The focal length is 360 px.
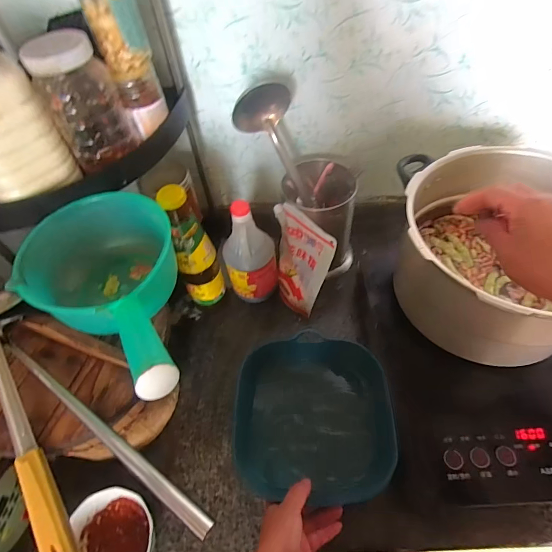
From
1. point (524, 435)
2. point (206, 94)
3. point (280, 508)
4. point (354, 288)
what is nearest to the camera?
point (280, 508)

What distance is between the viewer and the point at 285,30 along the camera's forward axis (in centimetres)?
51.7

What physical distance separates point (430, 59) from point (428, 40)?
28mm

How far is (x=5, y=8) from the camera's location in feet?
1.61

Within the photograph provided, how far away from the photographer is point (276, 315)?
695 mm

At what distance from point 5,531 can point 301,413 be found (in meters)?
0.39

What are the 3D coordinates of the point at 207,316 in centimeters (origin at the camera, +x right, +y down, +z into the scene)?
(-13.2, 7.7, 68.7)

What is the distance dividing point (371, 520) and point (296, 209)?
1.477 ft

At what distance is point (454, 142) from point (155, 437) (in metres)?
0.72

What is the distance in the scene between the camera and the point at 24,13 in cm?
49.6

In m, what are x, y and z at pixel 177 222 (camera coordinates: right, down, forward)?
(-0.141, -0.077, 0.514)

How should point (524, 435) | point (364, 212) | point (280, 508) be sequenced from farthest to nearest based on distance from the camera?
point (364, 212) → point (524, 435) → point (280, 508)

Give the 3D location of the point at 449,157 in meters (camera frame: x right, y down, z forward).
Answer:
(0.245, -0.168, 0.507)

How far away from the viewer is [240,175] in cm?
72.9

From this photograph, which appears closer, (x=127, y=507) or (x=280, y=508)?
(x=280, y=508)

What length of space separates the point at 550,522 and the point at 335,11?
2.428 ft

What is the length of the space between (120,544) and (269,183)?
0.63 meters

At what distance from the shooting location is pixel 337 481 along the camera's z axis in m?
0.48

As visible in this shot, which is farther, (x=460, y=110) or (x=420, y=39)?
(x=460, y=110)

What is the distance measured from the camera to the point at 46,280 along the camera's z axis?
0.43m

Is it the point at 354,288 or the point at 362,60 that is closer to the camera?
the point at 362,60

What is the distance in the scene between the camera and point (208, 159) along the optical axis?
0.69 meters

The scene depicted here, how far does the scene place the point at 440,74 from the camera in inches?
22.39
